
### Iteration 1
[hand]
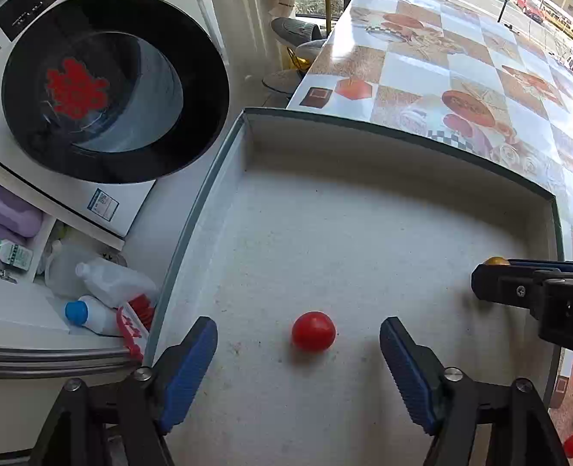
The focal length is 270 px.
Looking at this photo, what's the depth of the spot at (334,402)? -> 11.2 cm.
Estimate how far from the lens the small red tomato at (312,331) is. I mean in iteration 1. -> 11.5 cm.
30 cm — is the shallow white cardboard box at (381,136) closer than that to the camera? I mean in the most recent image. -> Yes.

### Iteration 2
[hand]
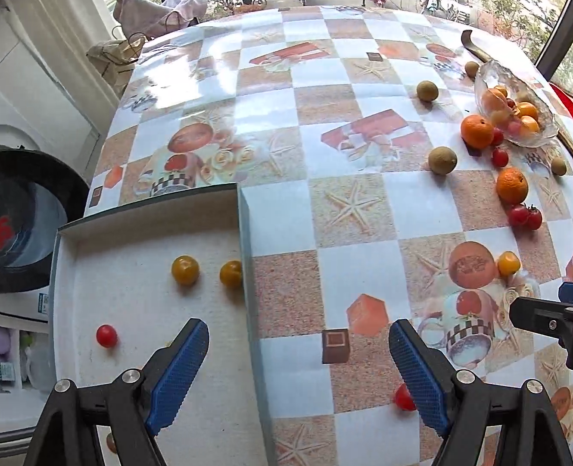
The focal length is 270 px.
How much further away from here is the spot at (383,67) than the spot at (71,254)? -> 6.0 cm.
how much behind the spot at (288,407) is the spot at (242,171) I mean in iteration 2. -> 7.3 cm.
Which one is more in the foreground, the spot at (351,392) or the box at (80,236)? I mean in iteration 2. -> The spot at (351,392).
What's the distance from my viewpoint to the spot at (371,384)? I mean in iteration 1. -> 11.3 cm.
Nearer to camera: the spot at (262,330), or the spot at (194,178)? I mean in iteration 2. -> The spot at (262,330).
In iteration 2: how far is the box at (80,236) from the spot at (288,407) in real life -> 25.9 cm.
